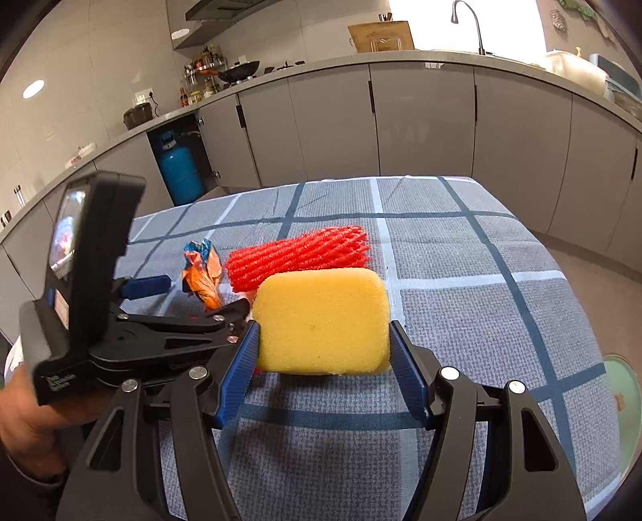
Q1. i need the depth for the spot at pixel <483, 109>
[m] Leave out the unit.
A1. 0.644

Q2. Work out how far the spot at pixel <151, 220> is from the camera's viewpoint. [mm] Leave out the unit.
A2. 404

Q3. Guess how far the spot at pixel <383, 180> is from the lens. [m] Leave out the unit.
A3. 0.330

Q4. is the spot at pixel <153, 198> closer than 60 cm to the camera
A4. No

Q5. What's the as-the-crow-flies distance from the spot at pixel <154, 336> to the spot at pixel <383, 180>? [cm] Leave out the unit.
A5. 32.6

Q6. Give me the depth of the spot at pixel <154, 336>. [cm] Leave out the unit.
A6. 10.2

